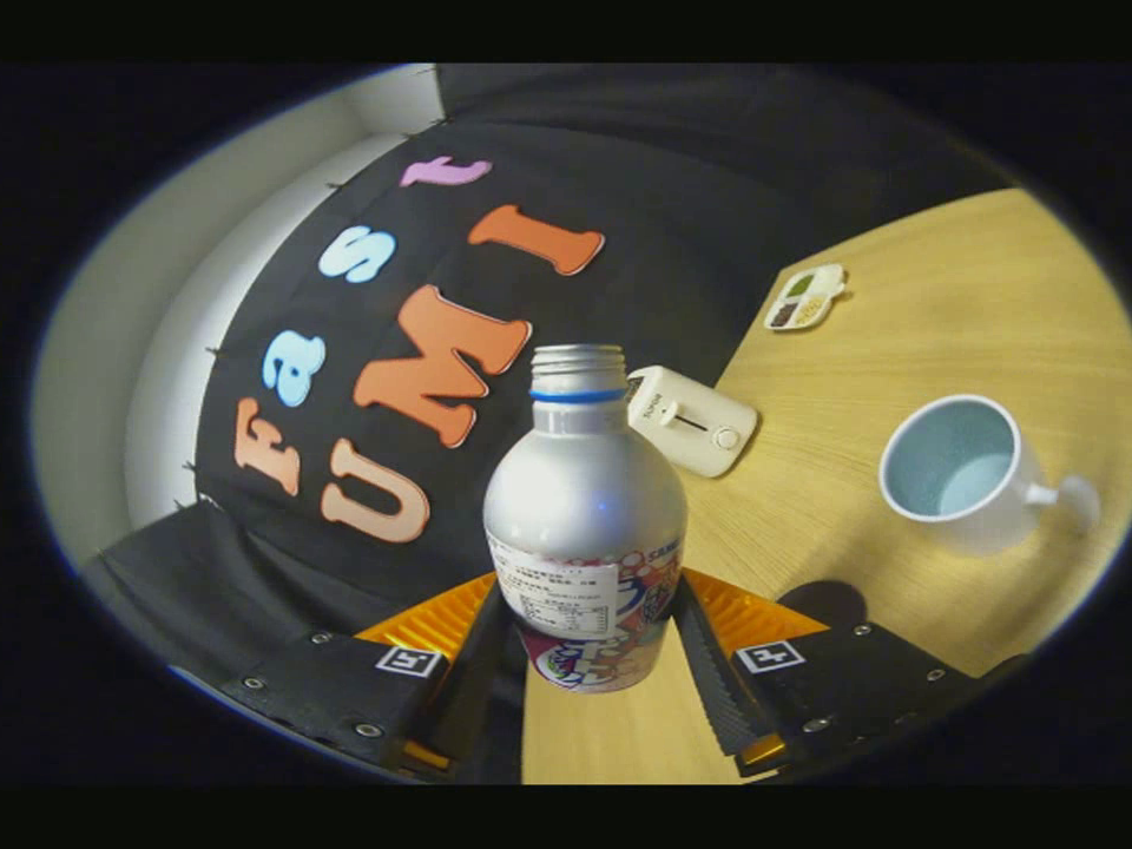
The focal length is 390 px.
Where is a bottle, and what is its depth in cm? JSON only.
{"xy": [586, 508], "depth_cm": 9.4}
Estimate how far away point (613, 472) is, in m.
0.098
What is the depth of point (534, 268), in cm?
68.6
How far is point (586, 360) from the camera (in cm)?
9.9
